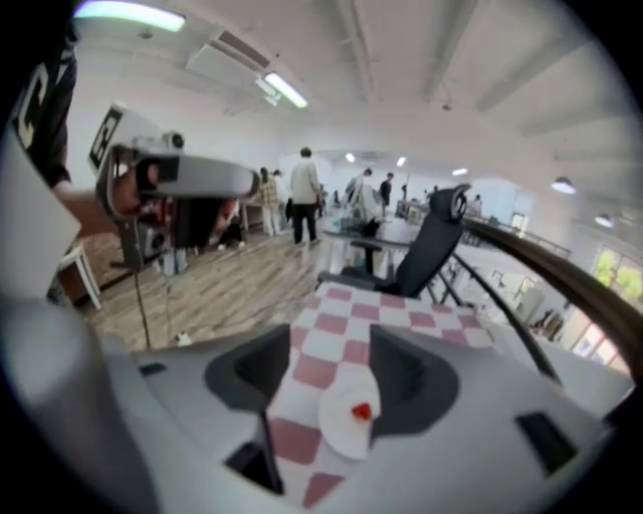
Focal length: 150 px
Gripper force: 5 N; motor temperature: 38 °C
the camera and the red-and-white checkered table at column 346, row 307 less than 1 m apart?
yes

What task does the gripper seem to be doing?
It seems to be picking up or placing a small red item on a plate.

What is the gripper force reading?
5 N

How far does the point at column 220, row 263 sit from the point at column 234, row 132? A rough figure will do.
About 3.4 m, straight-line.

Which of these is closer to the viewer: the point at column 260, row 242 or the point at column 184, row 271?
The point at column 184, row 271, it seems.

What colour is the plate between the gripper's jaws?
White

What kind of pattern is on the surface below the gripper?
A checkered pattern

